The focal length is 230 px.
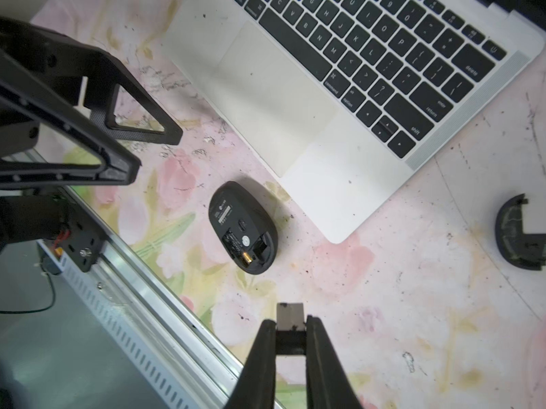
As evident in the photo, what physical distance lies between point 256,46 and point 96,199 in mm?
316

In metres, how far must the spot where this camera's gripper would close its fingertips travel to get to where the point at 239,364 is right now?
0.23

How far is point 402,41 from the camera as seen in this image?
0.18 meters

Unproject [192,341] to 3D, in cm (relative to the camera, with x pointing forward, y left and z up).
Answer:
(30.8, 10.2, -16.5)

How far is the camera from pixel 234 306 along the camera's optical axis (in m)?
0.28

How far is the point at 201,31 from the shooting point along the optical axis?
26.1 centimetres

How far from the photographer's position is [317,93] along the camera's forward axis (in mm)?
214

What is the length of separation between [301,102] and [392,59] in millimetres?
85

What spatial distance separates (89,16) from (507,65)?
505 mm

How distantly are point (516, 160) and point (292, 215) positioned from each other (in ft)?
0.63

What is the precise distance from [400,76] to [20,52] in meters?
0.27

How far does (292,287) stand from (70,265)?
14.81 inches

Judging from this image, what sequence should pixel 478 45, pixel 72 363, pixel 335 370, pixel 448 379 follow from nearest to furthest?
pixel 335 370
pixel 478 45
pixel 448 379
pixel 72 363

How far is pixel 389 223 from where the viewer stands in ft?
0.67

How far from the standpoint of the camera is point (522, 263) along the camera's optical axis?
0.537 feet

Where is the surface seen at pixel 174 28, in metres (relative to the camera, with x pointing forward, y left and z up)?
(0.276, 0.116, 0.194)

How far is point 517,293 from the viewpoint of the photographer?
17.0 cm

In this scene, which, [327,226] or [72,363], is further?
[72,363]

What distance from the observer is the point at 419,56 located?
0.585ft

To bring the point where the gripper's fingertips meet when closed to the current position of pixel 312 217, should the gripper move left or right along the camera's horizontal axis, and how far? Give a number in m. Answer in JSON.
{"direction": "right", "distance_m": 0.032}

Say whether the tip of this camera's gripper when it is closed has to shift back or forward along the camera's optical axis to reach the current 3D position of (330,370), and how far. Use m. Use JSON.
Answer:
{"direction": "back", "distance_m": 0.031}

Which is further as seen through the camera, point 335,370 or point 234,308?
point 234,308

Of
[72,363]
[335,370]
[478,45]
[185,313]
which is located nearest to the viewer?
[335,370]

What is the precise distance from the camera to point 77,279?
39.1 cm

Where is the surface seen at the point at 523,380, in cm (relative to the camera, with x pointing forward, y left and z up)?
(17.3, -20.2, -13.2)

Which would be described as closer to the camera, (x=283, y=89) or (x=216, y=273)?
(x=283, y=89)

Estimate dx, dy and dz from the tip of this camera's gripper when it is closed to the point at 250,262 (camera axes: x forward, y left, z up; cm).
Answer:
(14.0, 2.9, -0.6)
